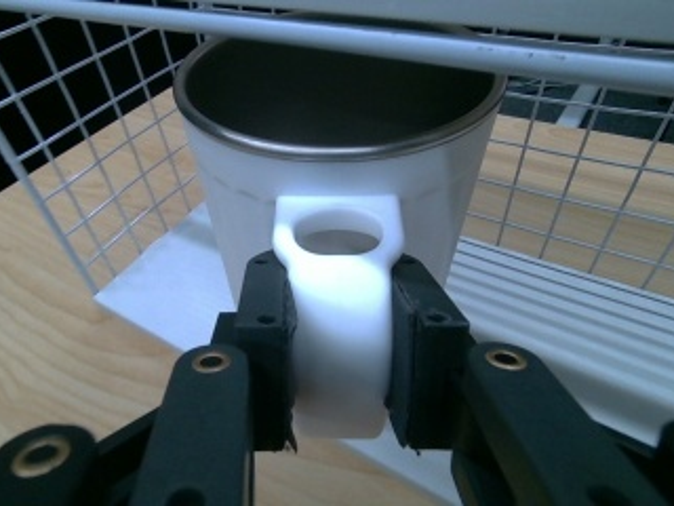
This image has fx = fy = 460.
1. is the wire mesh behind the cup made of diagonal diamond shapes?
No, it's a rectangular grid.
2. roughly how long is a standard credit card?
A standard credit card is about 85.6 mm long.
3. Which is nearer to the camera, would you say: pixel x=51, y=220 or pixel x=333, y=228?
pixel x=333, y=228
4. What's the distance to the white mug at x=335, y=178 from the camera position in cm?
8.7 centimetres
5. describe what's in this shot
A black two-finger gripper is closed around the white handle of a cup with a metal rim, with a wire rack around it and a wood-look surface below.
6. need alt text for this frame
Robot gripper holding a white mug by its handle at a wire rack.
